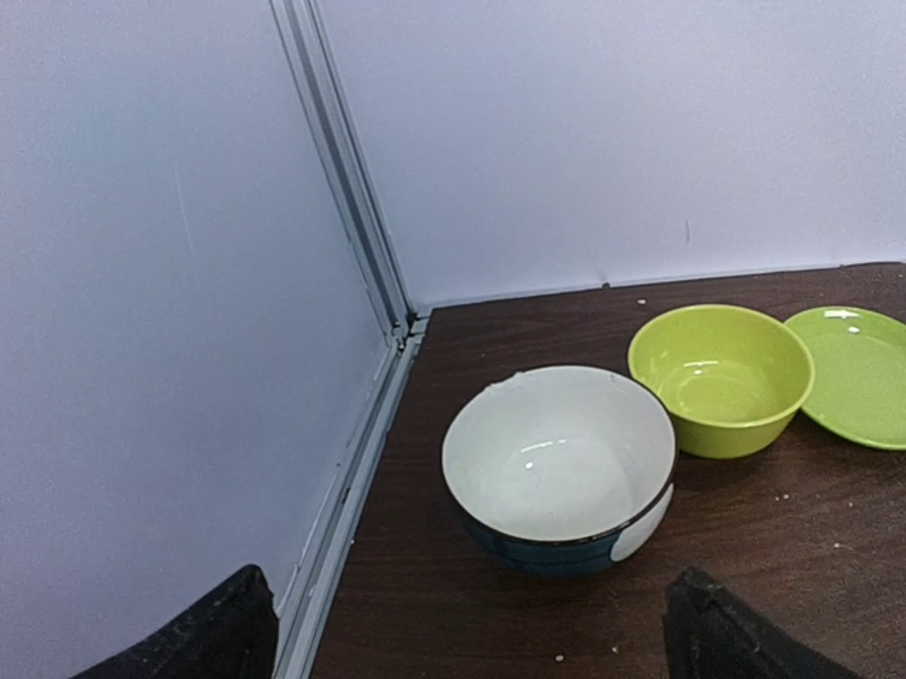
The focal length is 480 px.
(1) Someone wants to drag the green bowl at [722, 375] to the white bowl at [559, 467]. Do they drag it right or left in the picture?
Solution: left
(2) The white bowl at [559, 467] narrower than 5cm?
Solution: no
